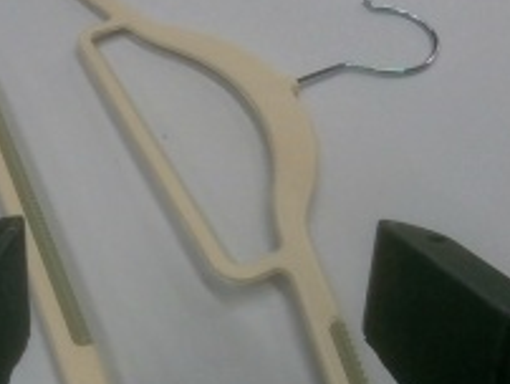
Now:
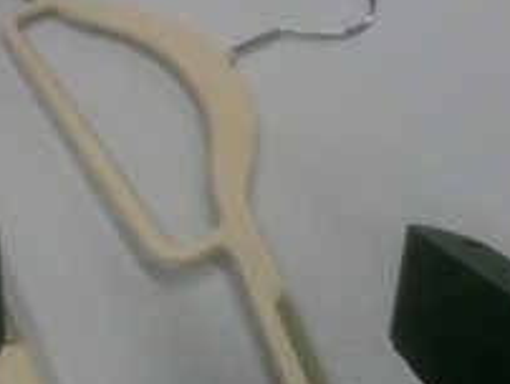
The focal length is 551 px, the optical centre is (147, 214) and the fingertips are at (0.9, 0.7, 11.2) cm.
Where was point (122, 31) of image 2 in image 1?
[191, 54]
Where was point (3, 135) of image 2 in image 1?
[77, 145]
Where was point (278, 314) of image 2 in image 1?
[331, 337]
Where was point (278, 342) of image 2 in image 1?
[331, 363]
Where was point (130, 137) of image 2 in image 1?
[196, 158]
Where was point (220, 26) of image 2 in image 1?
[286, 56]
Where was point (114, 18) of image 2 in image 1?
[185, 42]
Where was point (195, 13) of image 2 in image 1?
[262, 42]
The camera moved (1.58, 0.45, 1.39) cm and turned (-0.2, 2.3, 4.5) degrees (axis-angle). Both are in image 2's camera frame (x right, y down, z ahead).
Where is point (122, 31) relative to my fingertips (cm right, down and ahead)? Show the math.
In image 1: (191, 54)
Lens distortion: small
Corrected for the turn = (191, 54) rotated by (0.2, -2.3, -4.5) degrees = (156, 50)
Disparity in x = 156 − 122 = 34 px
Pixels from centre = 156 − 147 = 9 px
Depth = (focal length × move right − pixels from centre × move ahead) / disparity = (551 × 1.58 − 9 × 1.39) / 34 = (870.58 − 12.51) / 34 = 858.07 / 34 = 25.2 cm
Right of the camera = (x − centre x) × depth / focal length = (122 − 147) × 25.2 / 551 = -1.1 cm
Down from the camera = (y − centre y) × depth / focal length = (31 − 214) × 25.2 / 551 = -8.4 cm
From the fingertips = (right, down, depth) − fingertips = (-1.1, -8.4, 25.2) − (0.9, 0.7, 11.2) = (-2.0, -9.1, 14.0) cm
Between the fingers? no
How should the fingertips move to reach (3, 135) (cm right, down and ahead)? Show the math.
In image 1: (77, 145)
Lens distortion: small
Corrected for the turn = (77, 145) rotated by (0.2, -2.3, -4.5) degrees = (49, 149)
Disparity in x = 49 − 3 = 46 px
Pixels from centre = 49 − 147 = -98 px
Depth = (focal length × move right − pixels from centre × move ahead) / disparity = (551 × 1.58 − (-98) × 1.39) / 46 = (870.58 − (-136.22)) / 46 = 1006.8 / 46 = 21.9 cm
Right of the camera = (x − centre x) × depth / focal length = (3 − 147) × 21.9 / 551 = -5.7 cm
Down from the camera = (y − centre y) × depth / focal length = (135 − 214) × 21.9 / 551 = -3.1 cm
From the fingertips = (right, down, depth) − fingertips = (-5.7, -3.1, 21.9) − (0.9, 0.7, 11.2) = (-6.6, -3.8, 10.7) cm
Between the fingers? no
